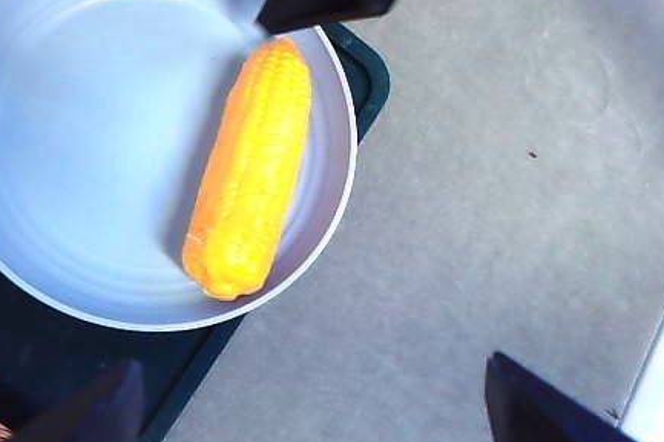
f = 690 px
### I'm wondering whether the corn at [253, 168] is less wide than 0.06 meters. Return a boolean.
True

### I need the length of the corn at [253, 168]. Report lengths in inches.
5.5 inches.

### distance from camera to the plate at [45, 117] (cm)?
35.0 centimeters.

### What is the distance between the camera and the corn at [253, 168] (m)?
0.335 meters.

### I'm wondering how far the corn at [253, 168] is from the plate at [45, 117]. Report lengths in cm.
11.0 centimeters.

